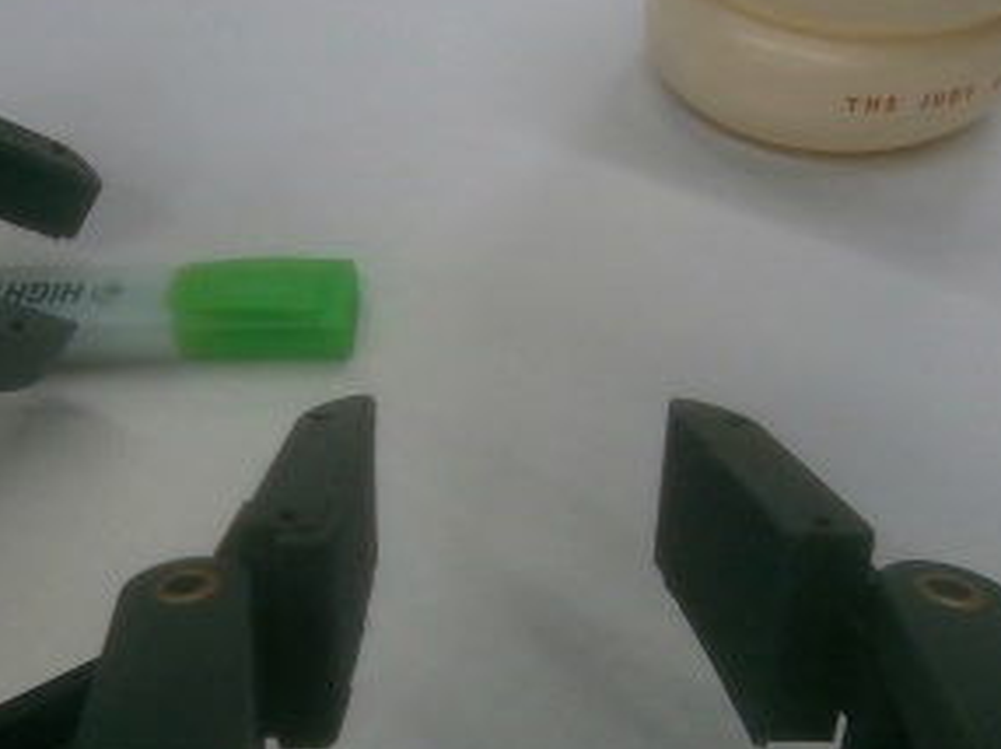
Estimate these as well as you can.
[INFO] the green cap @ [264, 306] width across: 0.02 meters
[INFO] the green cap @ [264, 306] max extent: 0.04 meters
